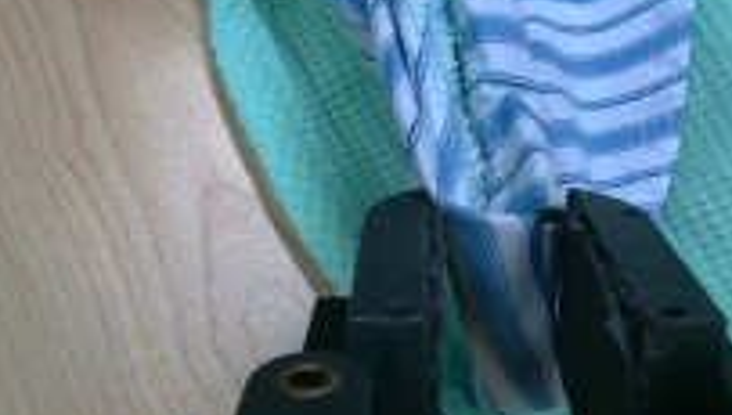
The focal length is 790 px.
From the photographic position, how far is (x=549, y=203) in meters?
0.098

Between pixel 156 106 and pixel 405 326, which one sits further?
pixel 156 106

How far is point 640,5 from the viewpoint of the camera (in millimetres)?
132

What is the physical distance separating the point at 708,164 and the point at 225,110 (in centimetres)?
8.6

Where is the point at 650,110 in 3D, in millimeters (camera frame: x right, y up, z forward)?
(47, 16, 127)

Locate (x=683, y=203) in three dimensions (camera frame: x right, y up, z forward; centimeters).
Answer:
(5.3, 0.1, 12.7)

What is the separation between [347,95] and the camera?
14.2 cm

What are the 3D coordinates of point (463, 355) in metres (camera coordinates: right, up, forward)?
(0.014, -0.021, 0.109)

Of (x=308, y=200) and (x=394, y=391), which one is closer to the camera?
(x=394, y=391)

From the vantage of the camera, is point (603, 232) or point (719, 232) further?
point (719, 232)

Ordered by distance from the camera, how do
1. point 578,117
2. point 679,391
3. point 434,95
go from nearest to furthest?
point 679,391 < point 434,95 < point 578,117

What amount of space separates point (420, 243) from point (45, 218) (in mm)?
72

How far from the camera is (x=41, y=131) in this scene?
0.136 meters

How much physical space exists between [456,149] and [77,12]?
82 millimetres

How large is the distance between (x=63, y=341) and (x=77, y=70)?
0.048 meters

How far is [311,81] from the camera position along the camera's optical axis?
0.474 ft

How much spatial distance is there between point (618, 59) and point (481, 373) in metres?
0.062

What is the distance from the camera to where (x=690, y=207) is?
12.9 centimetres

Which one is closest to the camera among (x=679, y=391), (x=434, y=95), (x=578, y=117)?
(x=679, y=391)

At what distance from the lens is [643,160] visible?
0.406ft

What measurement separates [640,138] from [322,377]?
0.256 ft

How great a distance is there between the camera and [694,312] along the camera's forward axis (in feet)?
0.234

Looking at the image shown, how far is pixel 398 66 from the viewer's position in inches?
4.08
